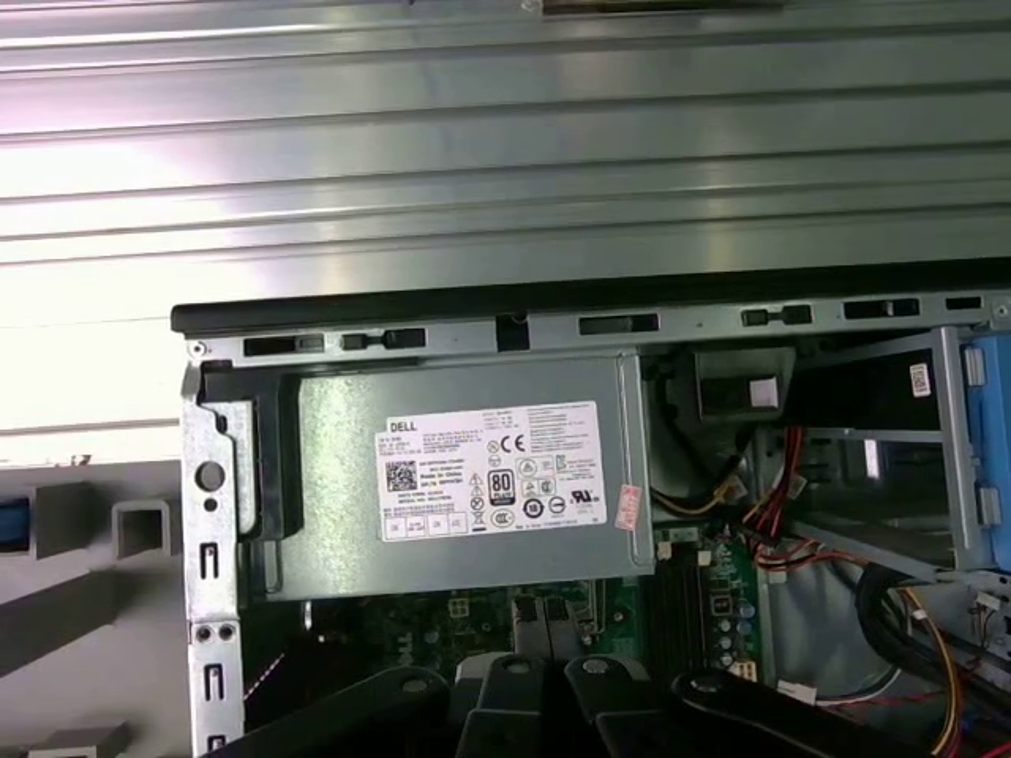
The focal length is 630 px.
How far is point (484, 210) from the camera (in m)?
0.382
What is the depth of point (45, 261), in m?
0.375
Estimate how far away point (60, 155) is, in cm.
37.9
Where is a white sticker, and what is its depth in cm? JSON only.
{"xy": [496, 469], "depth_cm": 21.6}
